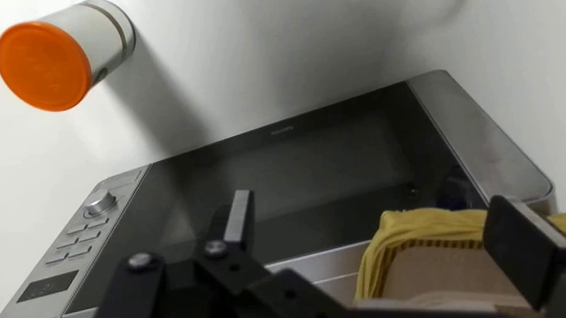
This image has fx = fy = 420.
> Tell me the distance from the viewpoint to the spot at <387, 59>.
A) 78.1 cm
B) 27.6 cm
C) 46.5 cm
D) 16.4 cm
C
> Tell me the distance from the viewpoint to the spot at <509, 115>.
A) 26.4 cm
B) 48.9 cm
B
> Tell me the distance from the viewpoint to the spot at <137, 270>.
A) 2.3 cm
B) 6.3 cm
C) 3.8 cm
D) 10.4 cm
D
